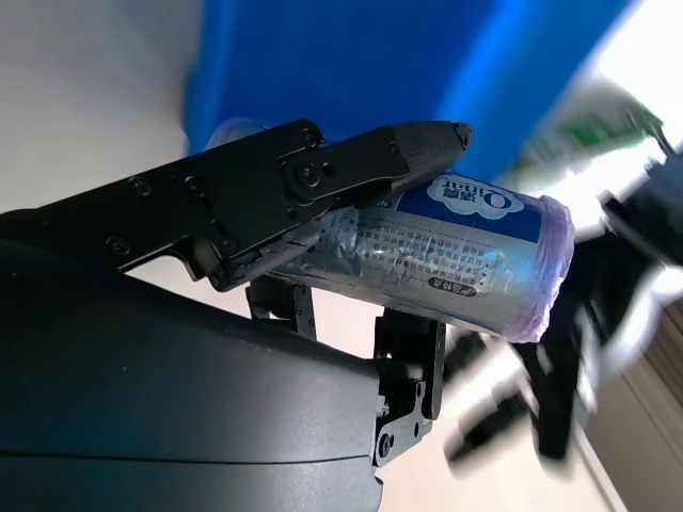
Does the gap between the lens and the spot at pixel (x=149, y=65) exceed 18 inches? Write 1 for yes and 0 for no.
0

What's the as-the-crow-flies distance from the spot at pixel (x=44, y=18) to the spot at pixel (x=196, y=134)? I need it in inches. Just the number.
3.2

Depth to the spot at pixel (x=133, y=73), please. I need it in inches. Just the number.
8.4

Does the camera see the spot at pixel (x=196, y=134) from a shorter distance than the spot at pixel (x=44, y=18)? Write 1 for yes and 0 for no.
0

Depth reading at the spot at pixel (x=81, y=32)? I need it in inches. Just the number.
7.8

